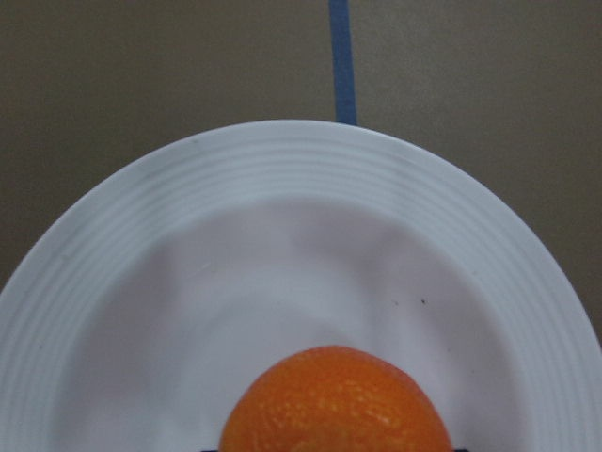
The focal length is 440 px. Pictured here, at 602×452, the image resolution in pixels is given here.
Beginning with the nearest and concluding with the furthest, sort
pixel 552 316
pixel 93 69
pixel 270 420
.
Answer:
pixel 270 420 < pixel 552 316 < pixel 93 69

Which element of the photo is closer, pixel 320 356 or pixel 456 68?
pixel 320 356

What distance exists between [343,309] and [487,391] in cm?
6.0

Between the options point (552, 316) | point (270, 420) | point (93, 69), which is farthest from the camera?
point (93, 69)

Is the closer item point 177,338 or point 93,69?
point 177,338

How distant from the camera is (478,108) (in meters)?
0.21

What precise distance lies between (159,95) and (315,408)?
156 millimetres

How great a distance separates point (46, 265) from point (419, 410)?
131 millimetres

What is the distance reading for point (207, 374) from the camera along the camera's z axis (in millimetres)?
171

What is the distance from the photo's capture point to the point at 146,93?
206mm

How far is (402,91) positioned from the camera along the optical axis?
0.21m

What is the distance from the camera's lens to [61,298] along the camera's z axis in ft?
0.48

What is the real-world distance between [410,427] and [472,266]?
0.204 feet

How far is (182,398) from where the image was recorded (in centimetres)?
16.9

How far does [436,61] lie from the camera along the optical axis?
8.56 inches

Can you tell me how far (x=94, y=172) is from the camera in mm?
195

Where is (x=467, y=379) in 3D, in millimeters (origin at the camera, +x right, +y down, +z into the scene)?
(62, 56, 163)

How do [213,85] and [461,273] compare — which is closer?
[461,273]

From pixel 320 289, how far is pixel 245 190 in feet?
0.16

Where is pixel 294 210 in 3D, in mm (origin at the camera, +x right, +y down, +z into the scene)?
(-3, -7, 167)

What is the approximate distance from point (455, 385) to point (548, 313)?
4.3 cm

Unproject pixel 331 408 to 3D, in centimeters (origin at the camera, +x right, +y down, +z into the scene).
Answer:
(0.9, 5.2, 12.7)

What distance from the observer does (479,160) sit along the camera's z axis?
205 mm
